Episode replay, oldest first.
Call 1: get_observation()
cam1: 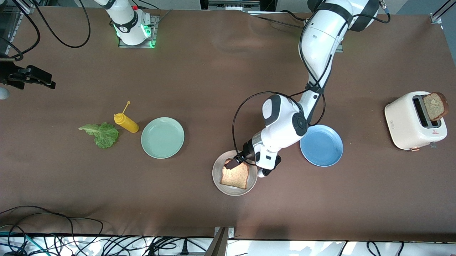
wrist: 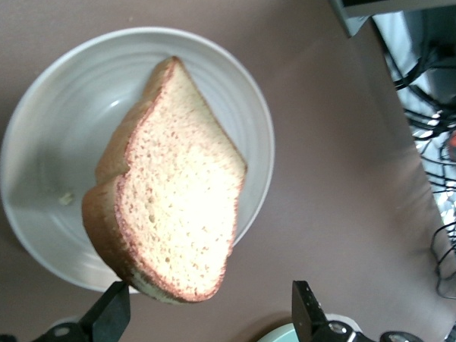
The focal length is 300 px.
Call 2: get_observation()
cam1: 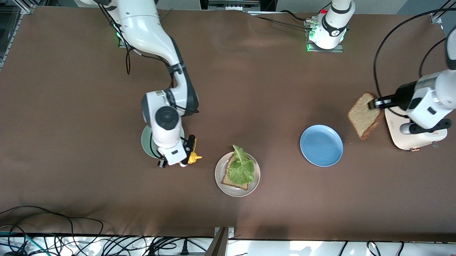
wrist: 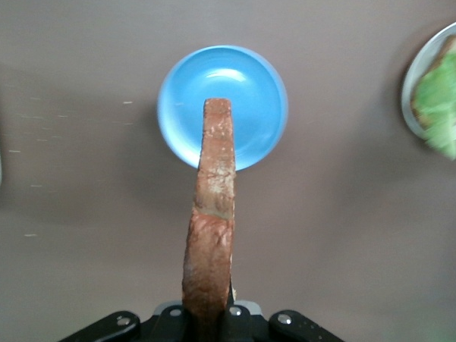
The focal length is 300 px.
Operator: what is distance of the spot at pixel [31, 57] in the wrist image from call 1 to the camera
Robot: 7.0 in
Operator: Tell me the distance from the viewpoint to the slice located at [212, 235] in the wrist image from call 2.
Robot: 4.2 in
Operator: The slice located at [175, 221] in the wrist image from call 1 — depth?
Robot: 6.6 in
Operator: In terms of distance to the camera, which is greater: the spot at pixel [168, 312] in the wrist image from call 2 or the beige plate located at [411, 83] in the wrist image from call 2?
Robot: The beige plate located at [411, 83] in the wrist image from call 2
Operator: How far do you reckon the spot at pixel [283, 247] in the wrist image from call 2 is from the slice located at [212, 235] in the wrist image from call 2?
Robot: 20.7 in
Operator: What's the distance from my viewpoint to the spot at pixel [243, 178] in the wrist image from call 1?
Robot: 9.1 in
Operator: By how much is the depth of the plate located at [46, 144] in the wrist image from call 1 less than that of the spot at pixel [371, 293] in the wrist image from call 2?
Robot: 19.5 in
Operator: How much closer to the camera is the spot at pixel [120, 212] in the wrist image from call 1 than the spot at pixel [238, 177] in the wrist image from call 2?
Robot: 15.7 in
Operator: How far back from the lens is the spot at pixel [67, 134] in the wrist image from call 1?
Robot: 7.5 in
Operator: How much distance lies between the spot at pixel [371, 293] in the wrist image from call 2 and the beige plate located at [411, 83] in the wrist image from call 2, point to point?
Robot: 18.7 in
